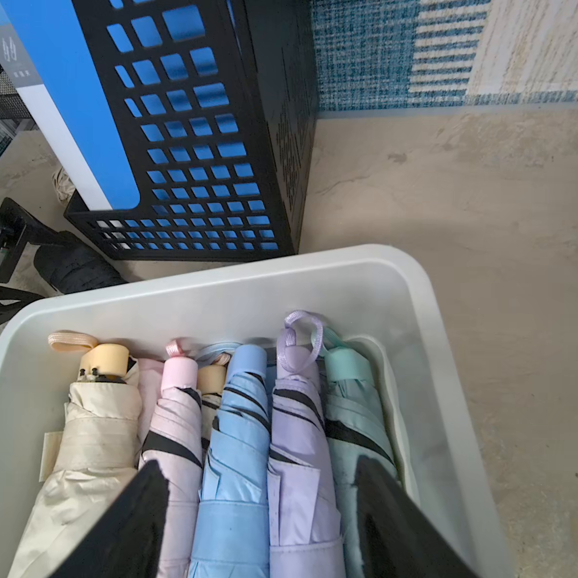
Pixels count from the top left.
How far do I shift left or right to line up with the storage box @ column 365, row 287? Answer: 66mm right
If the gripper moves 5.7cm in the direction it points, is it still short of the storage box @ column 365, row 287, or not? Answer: Yes
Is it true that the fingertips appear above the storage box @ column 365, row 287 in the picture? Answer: No
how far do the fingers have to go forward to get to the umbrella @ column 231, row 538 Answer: Approx. 50mm
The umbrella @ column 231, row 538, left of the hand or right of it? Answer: Left
